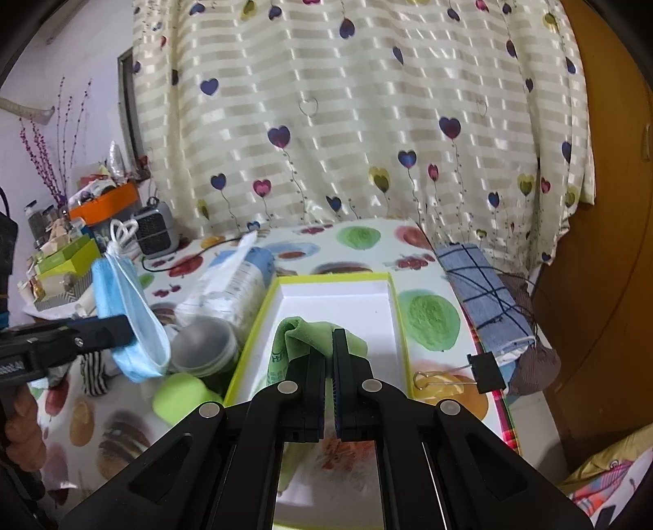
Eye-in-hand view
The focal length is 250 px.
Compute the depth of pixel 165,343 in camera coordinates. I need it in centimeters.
Depth: 11.5 centimetres.
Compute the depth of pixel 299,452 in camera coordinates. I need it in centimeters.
Depth: 14.2 centimetres.
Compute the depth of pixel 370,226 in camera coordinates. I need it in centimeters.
Depth: 51.2 centimetres.
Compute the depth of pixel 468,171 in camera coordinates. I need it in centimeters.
Depth: 57.4 centimetres.
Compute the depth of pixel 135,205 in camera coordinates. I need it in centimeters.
Depth: 69.3 centimetres.
